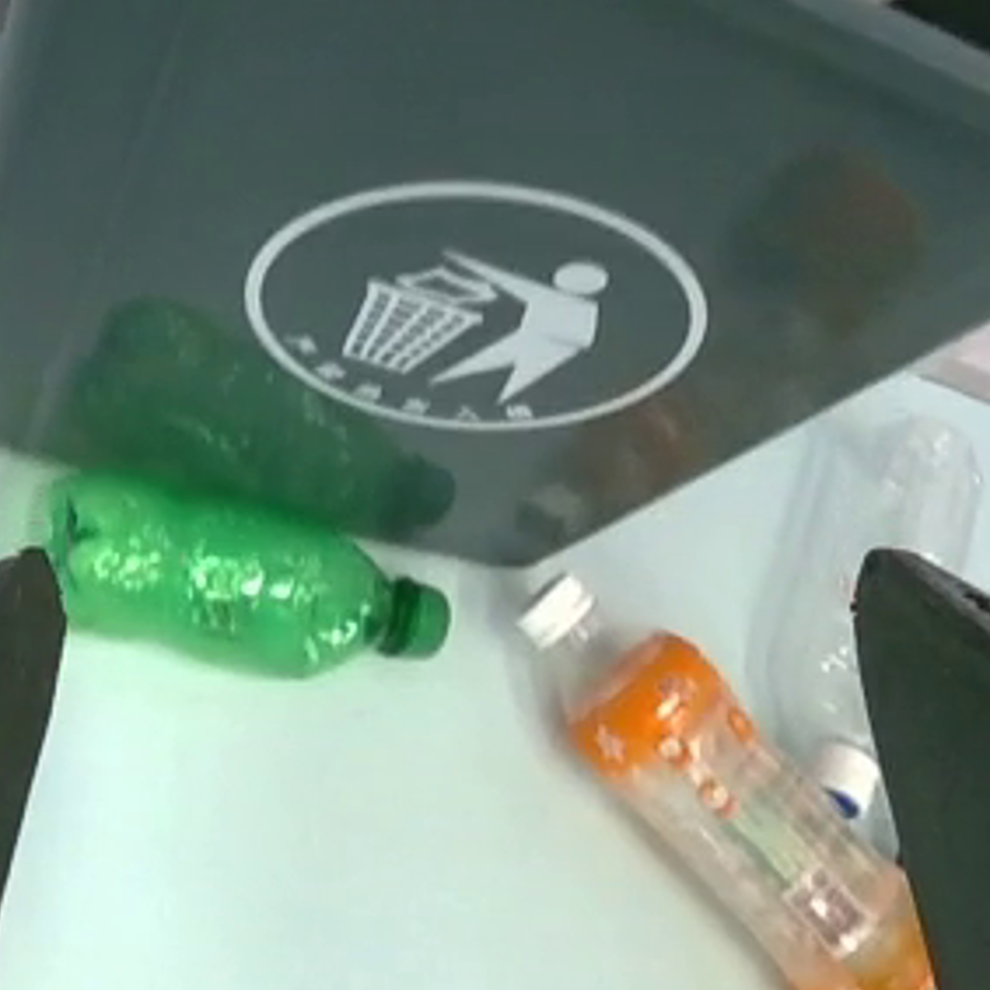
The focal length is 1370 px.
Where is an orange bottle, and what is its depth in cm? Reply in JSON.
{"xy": [662, 729], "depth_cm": 52.9}
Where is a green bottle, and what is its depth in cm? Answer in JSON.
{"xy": [260, 589], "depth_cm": 48.9}
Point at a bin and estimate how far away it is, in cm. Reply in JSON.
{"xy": [439, 201], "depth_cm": 34.5}
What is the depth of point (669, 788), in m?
0.532
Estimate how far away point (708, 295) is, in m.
0.377
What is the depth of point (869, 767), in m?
0.587
